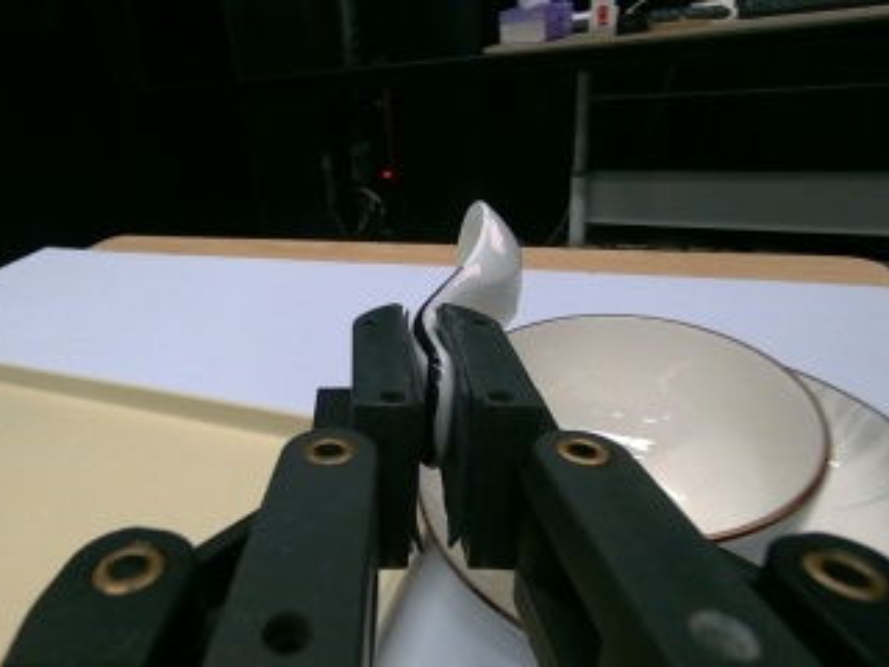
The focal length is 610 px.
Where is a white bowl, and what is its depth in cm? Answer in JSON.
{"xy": [648, 382], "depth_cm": 23.0}
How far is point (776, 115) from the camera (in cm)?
138.5
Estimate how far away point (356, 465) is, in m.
0.070
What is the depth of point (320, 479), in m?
0.067
